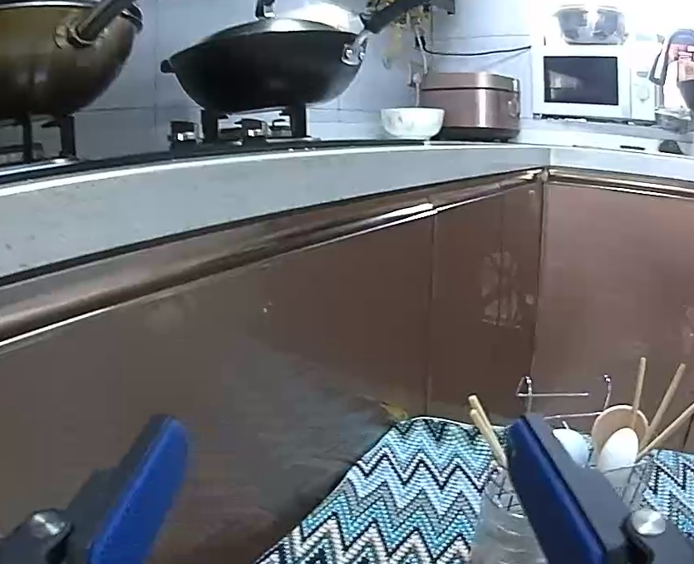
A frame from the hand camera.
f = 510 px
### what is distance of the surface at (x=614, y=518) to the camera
82 mm

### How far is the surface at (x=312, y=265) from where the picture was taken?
444 mm

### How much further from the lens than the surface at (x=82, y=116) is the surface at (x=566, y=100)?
713 mm

